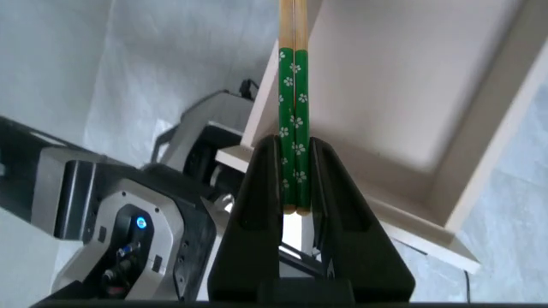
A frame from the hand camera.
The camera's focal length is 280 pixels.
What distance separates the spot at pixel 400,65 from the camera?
Estimated at 51.4 centimetres.
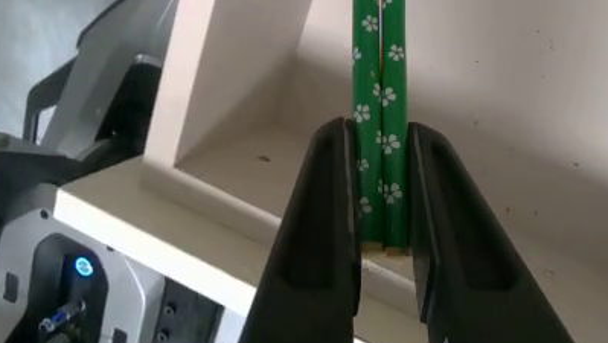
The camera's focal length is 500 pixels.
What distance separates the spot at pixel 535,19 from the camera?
Estimated at 30.7 centimetres.
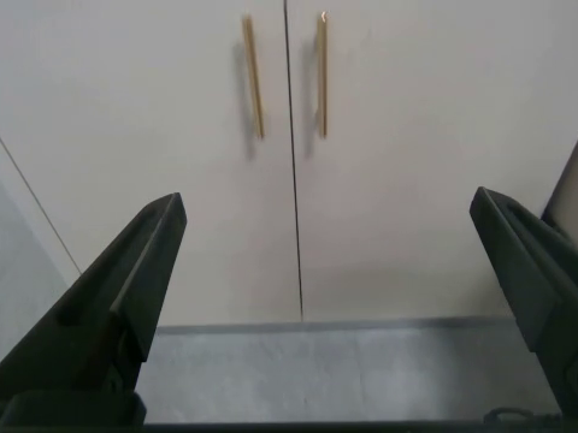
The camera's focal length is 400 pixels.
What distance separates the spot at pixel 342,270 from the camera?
Estimated at 70.5 centimetres.
